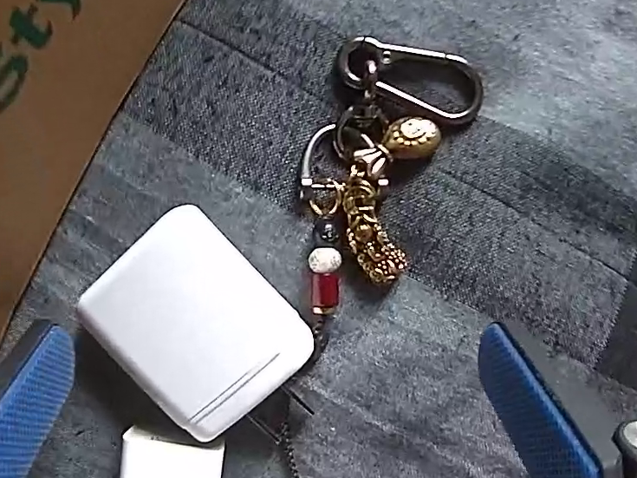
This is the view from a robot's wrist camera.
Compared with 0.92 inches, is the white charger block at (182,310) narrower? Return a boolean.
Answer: False
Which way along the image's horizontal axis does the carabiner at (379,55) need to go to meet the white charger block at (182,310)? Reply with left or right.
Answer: Left
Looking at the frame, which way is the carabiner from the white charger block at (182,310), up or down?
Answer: Up
